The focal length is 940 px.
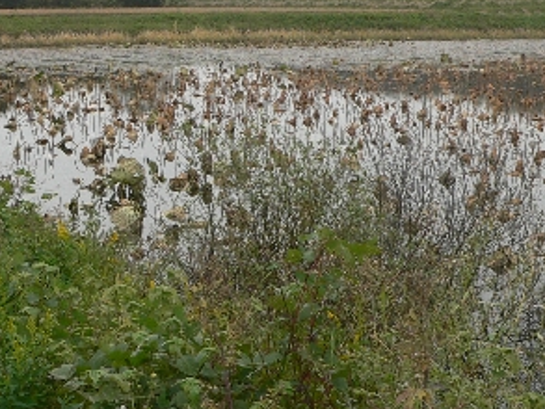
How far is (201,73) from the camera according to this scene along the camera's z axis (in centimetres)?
2179

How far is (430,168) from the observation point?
10.1 meters

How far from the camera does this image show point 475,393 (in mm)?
3760

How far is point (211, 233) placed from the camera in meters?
7.99

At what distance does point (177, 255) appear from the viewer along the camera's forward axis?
7578mm

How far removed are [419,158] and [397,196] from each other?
221cm

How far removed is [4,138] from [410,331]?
1084cm

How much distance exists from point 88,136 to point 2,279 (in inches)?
352

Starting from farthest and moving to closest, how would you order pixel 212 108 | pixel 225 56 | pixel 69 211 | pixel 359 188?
pixel 225 56 → pixel 212 108 → pixel 69 211 → pixel 359 188

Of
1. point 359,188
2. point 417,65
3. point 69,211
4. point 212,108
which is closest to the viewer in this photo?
point 359,188

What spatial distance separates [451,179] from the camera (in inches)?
382

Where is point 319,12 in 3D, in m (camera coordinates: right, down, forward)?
(2.27, -9.43, 45.61)

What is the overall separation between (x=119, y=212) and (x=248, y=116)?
5.77m

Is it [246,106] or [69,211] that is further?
[246,106]

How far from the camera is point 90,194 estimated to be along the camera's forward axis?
10420 millimetres

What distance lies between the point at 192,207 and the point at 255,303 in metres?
5.41

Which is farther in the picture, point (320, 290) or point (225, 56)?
point (225, 56)

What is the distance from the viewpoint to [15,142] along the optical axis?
1369cm

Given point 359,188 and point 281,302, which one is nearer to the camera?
point 281,302

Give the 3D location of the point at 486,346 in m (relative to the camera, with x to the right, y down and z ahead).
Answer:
(0.98, 0.65, 4.36)

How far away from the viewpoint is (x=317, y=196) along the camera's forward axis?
748 cm

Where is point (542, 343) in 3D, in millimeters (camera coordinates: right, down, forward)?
(1703, 873, 5992)

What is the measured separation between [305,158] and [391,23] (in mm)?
31660
